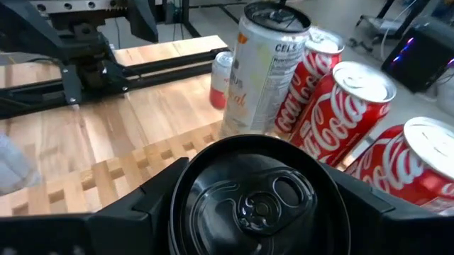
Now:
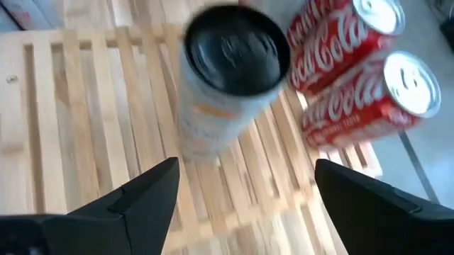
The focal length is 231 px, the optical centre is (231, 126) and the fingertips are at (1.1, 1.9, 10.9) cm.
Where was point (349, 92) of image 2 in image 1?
[377, 172]
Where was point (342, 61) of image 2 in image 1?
[348, 137]
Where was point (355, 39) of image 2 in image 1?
[355, 114]
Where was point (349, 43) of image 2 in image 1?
[350, 120]
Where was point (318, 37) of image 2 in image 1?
[313, 121]
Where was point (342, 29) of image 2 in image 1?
[338, 109]
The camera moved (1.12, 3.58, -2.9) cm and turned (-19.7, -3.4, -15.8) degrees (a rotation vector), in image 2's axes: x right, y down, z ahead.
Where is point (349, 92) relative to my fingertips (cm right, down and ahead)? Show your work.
In image 1: (377, 172)
Lens distortion: small
Without the rotation = (377, 172) rotated by (19.7, 3.4, 15.8) degrees = (383, 133)
Disparity in y = 133 - 92 = 41 px
Pixels from centre = 133 - 126 = 7 px
Depth = (focal length * move down - pixels from centre * move ahead) / disparity = (231 * 3.58 - 7 * (-2.9)) / 41 = (826.98 - (-20.3)) / 41 = 847.28 / 41 = 20.7 cm
Right of the camera = (x - centre x) * depth / focal length = (349 - 231) * 20.7 / 231 = 10.6 cm
Down from the camera = (y - centre y) * depth / focal length = (92 - 126) * 20.7 / 231 = -3.0 cm
From the fingertips = (right, down, depth) - fingertips = (10.6, -3.0, 20.7) - (1.1, 1.9, 10.9) = (9.5, -4.9, 9.8) cm
Would closing now pinch that exact spot? no
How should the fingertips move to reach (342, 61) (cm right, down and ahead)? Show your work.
In image 1: (348, 137)
Lens distortion: small
Without the rotation = (348, 137) rotated by (19.7, 3.4, 15.8) degrees = (372, 92)
Disparity in y = 92 - 61 = 31 px
Pixels from centre = 92 - 126 = -34 px
Depth = (focal length * move down - pixels from centre * move ahead) / disparity = (231 * 3.58 - (-34) * (-2.9)) / 31 = (826.98 - 98.6) / 31 = 728.38 / 31 = 23.5 cm
Right of the camera = (x - centre x) * depth / focal length = (342 - 231) * 23.5 / 231 = 11.3 cm
Down from the camera = (y - centre y) * depth / focal length = (61 - 126) * 23.5 / 231 = -6.6 cm
From the fingertips = (right, down, depth) - fingertips = (11.3, -6.6, 23.5) - (1.1, 1.9, 10.9) = (10.2, -8.5, 12.6) cm
Would closing now pinch that exact spot? no
